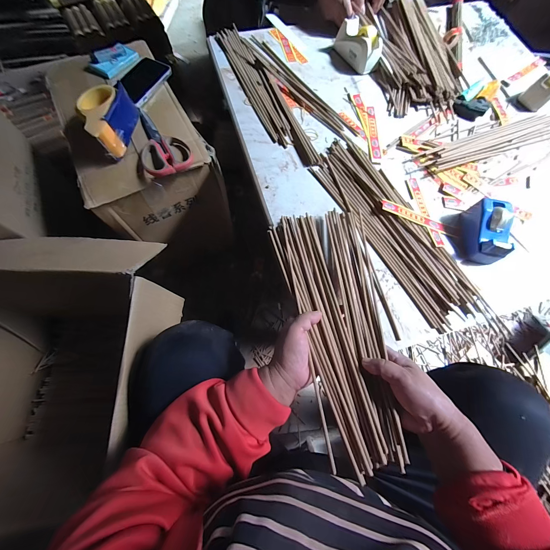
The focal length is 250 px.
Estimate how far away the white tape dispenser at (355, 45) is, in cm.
58.1
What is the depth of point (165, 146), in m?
0.514
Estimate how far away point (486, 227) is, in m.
0.402
